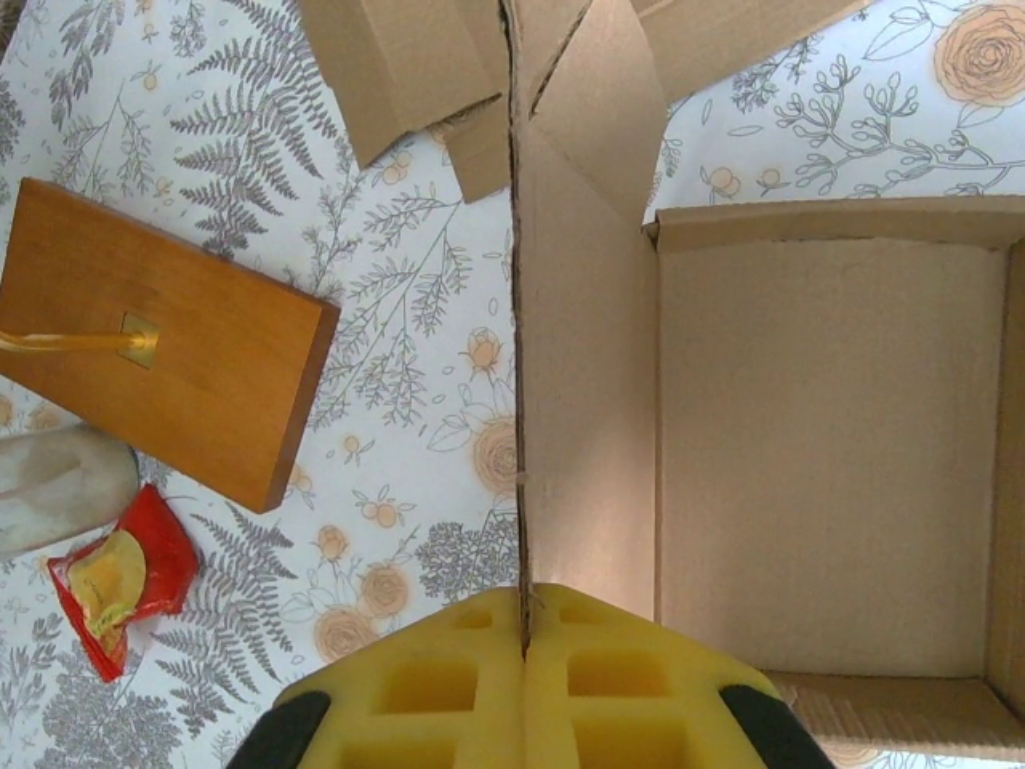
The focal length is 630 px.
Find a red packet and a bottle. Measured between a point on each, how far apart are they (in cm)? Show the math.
Red packet: at (168, 559), depth ≈ 35.5 cm
Bottle: at (69, 479), depth ≈ 34.1 cm
Difference across the image ≈ 6.7 cm
Depth difference = 35.5 - 34.1 = 1.4 cm
Straight-line distance = sqrt(difference across the image^2 + depth difference^2) = sqrt(6.7^2 + 1.4^2) = 6.8 cm
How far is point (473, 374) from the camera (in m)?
0.31
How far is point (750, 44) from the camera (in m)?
0.26
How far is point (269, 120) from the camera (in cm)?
33.0
